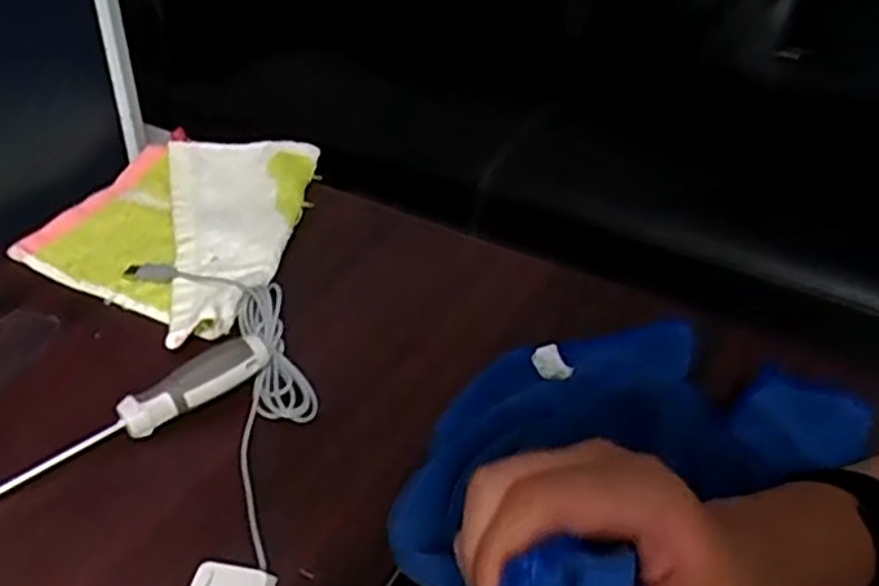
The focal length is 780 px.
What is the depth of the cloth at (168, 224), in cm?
58.6
